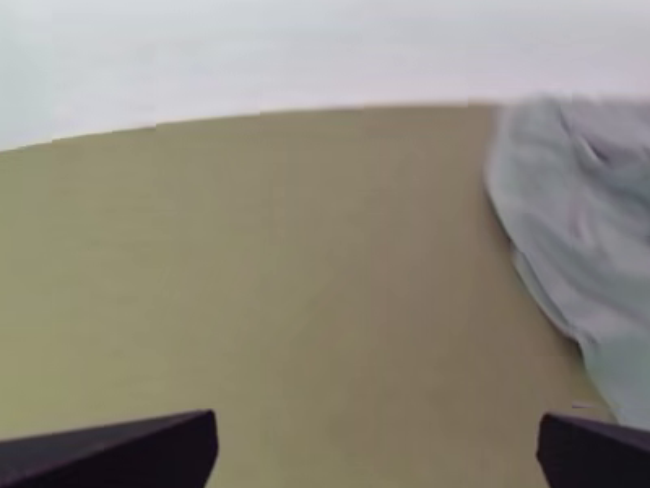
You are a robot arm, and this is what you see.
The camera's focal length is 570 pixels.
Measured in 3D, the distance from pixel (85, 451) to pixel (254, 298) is 0.32 m.
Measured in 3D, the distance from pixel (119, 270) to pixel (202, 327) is 0.08 m.
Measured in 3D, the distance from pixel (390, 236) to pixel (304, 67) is 0.20 m.
